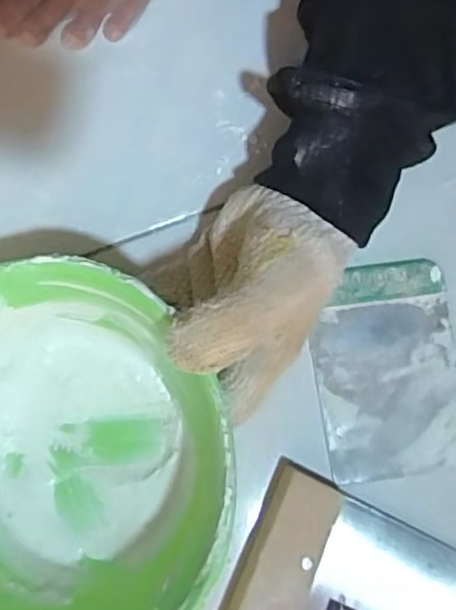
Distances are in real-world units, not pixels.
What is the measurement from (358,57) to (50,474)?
256 mm

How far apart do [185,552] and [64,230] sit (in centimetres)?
17.7

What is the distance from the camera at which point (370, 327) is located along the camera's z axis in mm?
368

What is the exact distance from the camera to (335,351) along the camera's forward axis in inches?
14.37

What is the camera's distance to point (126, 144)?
36.2 cm

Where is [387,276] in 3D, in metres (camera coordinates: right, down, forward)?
(0.089, -0.017, 0.368)

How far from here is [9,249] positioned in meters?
0.36

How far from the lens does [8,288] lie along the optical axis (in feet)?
0.96

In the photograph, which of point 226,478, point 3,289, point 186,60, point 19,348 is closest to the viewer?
point 226,478

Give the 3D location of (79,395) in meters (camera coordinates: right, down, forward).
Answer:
(-0.075, 0.045, 0.334)

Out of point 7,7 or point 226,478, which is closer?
point 226,478

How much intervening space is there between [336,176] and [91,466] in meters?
0.19

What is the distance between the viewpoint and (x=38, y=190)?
0.36 m

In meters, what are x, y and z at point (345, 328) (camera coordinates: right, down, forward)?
(0.065, 0.011, 0.366)

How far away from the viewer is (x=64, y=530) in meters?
0.33

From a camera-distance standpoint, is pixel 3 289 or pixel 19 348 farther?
pixel 19 348

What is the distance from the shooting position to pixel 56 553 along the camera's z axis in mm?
330

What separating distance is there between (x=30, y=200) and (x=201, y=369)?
168 millimetres

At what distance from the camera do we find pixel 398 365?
1.205ft

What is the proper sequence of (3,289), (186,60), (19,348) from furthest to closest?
(186,60) > (19,348) > (3,289)

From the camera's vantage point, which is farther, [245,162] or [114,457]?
[245,162]

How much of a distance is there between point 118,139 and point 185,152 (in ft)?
0.13

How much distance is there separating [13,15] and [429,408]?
322 millimetres
